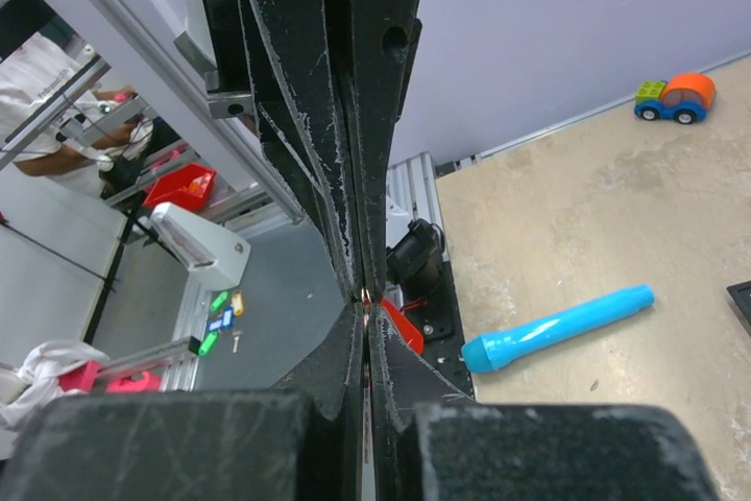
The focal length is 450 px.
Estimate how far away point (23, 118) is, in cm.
138.0
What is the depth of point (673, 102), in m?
0.658
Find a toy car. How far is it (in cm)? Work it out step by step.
Location: (677, 99)
Endpoints: (675, 76), (675, 120)
Size in the image = 120 - 76 = 44 px
Real size ~ 6.2 cm
Distance = focal length * real size / size in the image = 450 * 6.2 / 44 = 63.4 cm
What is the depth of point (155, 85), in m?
0.876
